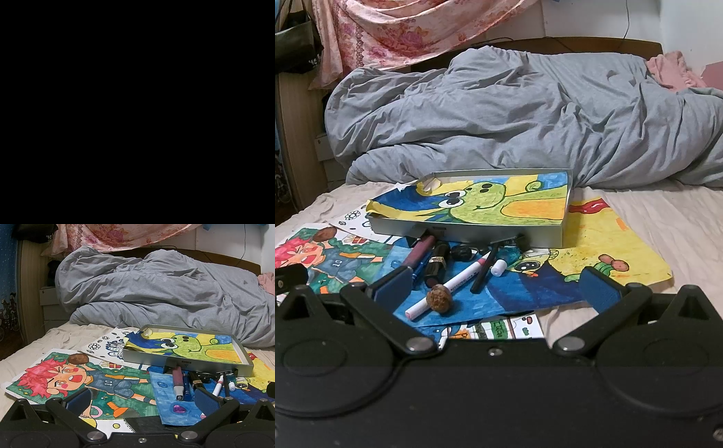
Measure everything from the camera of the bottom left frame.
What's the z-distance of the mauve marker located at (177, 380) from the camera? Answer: Estimated at 0.317 m.
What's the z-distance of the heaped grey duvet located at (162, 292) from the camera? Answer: Estimated at 0.660 m.
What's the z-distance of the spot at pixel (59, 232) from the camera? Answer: Estimated at 0.949 m.
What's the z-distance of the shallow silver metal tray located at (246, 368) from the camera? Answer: Estimated at 0.329 m.
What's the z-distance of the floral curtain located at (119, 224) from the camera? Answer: Estimated at 1.025 m.
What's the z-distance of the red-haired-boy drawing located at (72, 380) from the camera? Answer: Estimated at 0.325 m.
